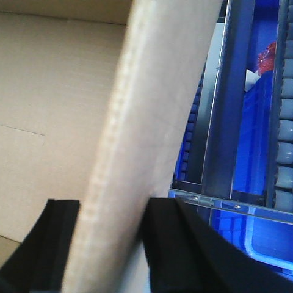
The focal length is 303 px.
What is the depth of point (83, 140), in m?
0.336
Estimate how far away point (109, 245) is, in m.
0.077
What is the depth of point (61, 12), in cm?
33.0
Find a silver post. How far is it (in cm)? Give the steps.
Pixel: (226, 110)
Endpoints: (214, 96), (243, 100)
Apparent size = √((243 − 214)² + (100 − 96)²) = 29 px
Physical size ≈ 4.3 cm
Distance from the camera = focal length × physical size ÷ apparent size = 303 × 4.3 ÷ 29 = 44.9 cm
